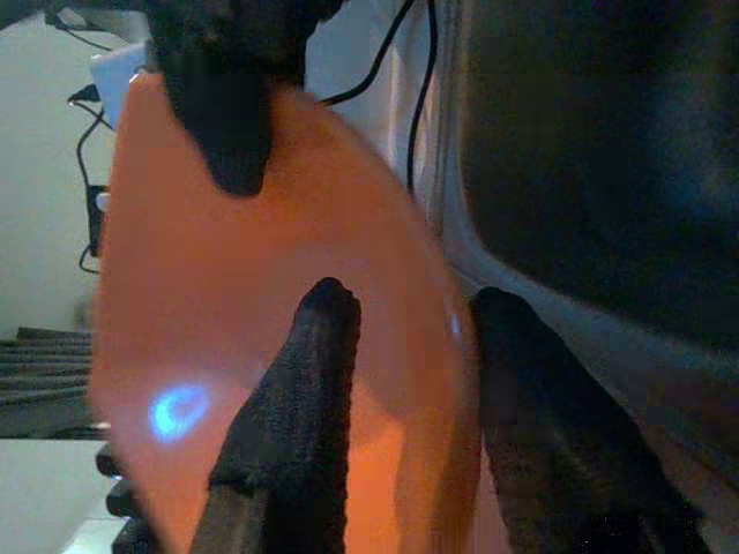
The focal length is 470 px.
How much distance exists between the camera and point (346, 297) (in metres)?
0.090

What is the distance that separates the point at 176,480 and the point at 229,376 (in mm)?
54

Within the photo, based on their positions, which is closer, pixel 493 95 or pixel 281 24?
pixel 281 24

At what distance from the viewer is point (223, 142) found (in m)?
0.125

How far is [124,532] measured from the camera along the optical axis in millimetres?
621

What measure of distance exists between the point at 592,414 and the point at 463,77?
0.334 m

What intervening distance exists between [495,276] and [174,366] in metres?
0.173

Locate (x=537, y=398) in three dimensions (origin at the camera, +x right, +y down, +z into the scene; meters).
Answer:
(0.023, 0.016, 0.068)

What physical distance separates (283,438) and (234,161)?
9.1cm

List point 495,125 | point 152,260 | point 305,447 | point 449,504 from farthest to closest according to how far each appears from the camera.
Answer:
point 495,125 > point 152,260 > point 449,504 > point 305,447

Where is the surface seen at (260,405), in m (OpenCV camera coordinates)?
(-0.017, 0.018, 0.068)

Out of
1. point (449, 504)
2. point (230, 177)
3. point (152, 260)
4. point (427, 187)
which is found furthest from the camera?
point (427, 187)

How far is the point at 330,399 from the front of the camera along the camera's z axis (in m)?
0.068

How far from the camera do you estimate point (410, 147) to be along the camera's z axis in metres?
0.427

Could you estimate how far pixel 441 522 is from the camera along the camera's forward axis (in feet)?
0.280

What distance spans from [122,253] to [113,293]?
22mm

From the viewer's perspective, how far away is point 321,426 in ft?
0.210

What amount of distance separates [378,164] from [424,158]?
327mm

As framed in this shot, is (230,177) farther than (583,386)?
Yes

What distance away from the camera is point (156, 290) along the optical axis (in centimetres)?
22.7

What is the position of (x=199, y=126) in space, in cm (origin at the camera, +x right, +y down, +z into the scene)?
(-4.6, -4.1, 12.1)

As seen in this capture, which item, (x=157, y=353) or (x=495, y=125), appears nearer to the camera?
(x=157, y=353)

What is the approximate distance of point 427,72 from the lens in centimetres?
40.3
